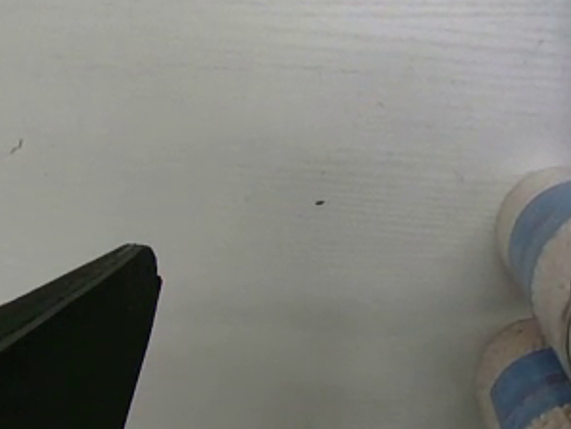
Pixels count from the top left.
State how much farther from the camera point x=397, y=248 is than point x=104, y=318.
My estimate is 0.210 m.
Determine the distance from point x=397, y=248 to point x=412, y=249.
0.007 m
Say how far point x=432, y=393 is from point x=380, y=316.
About 0.045 m.
